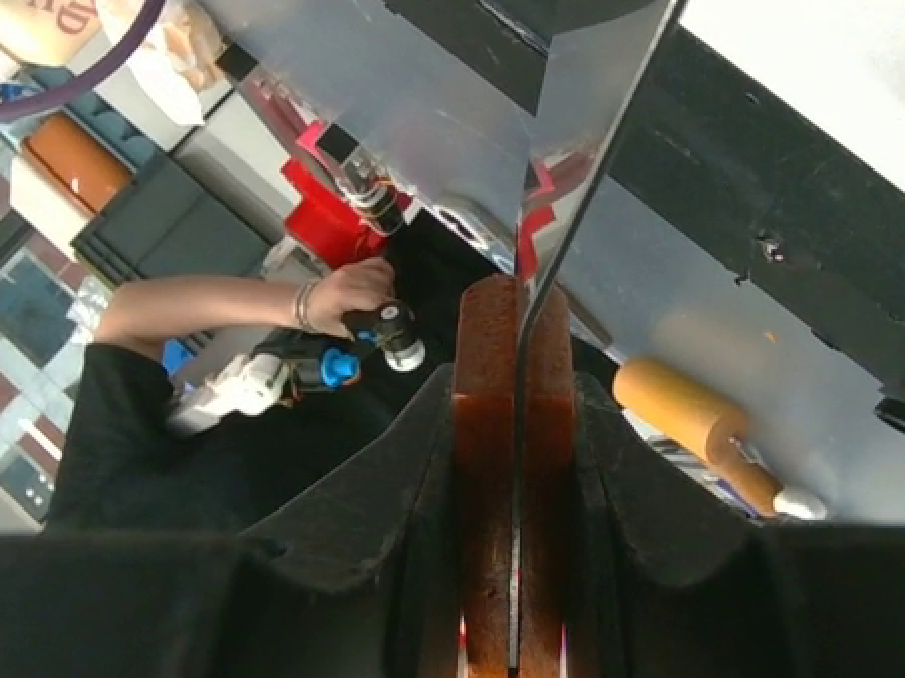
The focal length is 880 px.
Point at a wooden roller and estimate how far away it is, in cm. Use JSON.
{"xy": [671, 400], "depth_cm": 61.0}
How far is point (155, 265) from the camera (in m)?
2.395
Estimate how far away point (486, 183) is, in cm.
53.6
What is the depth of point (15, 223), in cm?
306.5
